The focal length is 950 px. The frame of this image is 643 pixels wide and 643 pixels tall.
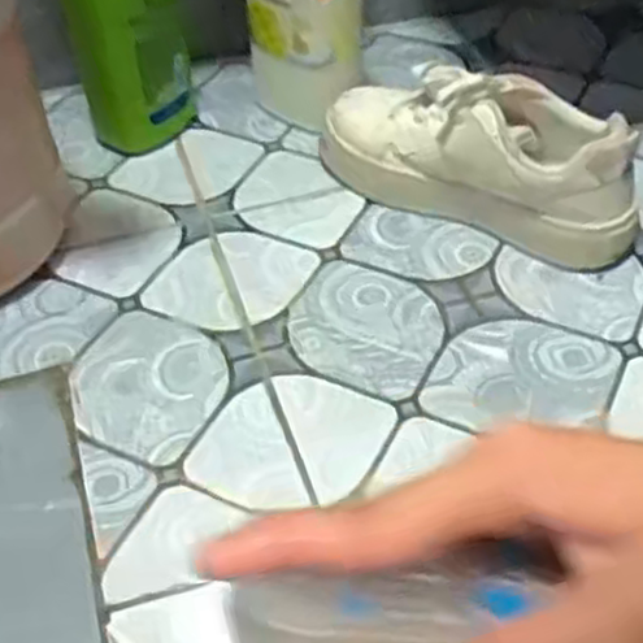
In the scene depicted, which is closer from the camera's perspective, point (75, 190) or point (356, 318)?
point (356, 318)

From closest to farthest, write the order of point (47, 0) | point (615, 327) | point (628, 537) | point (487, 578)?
point (628, 537) → point (487, 578) → point (615, 327) → point (47, 0)

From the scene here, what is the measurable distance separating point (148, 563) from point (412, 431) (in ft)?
0.569

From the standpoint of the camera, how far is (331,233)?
71.9cm

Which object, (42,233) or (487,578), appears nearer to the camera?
(487,578)

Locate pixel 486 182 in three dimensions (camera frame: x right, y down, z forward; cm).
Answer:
(11.7, -9.9, 67.2)

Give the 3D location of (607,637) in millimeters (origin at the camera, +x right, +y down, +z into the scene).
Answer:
(57, 62, 194)

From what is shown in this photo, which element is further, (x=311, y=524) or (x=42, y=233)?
(x=42, y=233)

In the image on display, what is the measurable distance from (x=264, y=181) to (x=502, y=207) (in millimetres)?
199

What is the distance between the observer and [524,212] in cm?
67.3

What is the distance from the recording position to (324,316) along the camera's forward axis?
2.151 ft

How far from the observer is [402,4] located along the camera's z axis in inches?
39.34

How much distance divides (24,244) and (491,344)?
1.063 feet

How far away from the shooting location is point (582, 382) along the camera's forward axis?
0.607 metres

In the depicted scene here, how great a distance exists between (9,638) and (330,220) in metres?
0.373

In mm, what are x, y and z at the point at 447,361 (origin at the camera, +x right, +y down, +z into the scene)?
(82, 26, 621)

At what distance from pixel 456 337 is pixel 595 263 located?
0.412 feet

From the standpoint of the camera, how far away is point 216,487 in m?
0.556

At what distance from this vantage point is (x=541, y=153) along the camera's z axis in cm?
73.3

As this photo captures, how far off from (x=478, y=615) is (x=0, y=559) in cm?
38.4

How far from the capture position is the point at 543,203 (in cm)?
65.9

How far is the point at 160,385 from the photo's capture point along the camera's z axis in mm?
616

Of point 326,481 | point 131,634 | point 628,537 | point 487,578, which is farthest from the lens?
point 326,481
